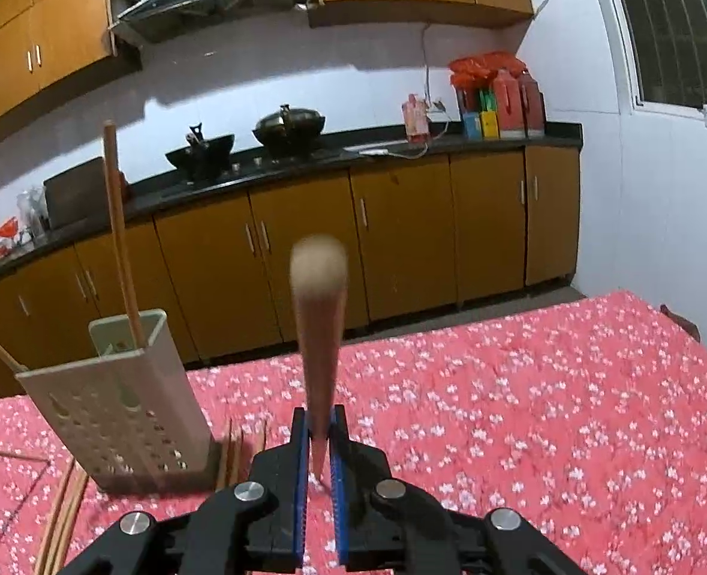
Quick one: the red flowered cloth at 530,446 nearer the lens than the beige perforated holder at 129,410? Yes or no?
no
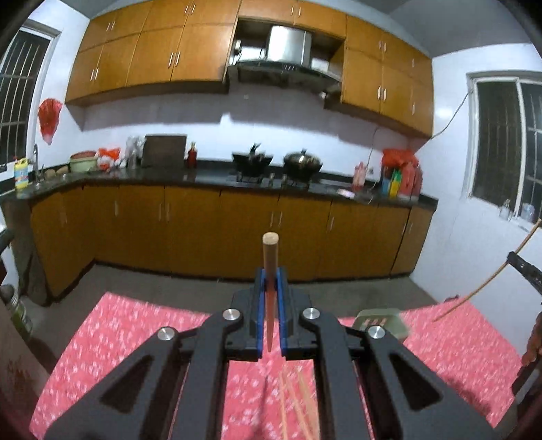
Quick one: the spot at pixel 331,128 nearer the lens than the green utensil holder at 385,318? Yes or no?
no
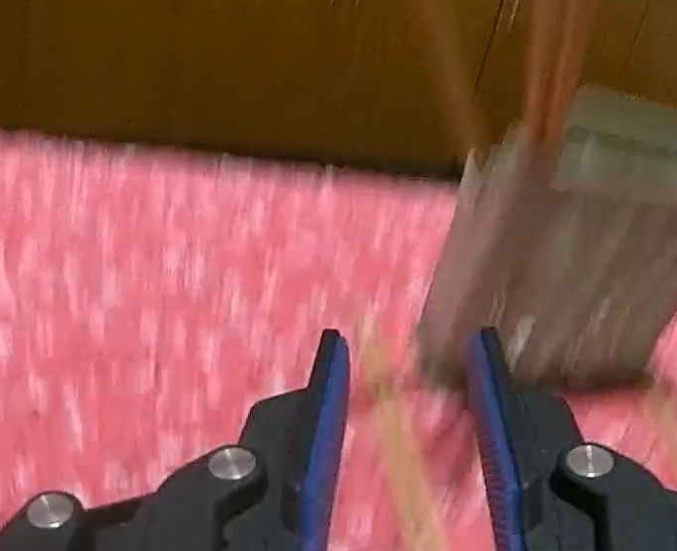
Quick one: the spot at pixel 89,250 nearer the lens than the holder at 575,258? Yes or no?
no
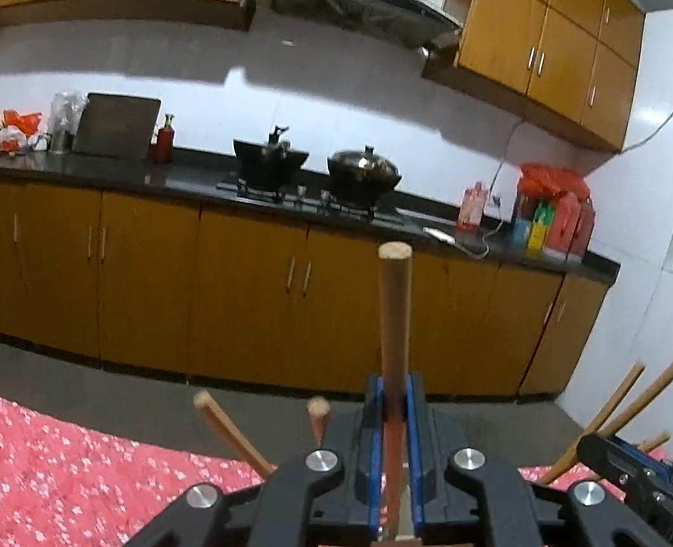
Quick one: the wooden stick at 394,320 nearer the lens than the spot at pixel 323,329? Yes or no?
yes
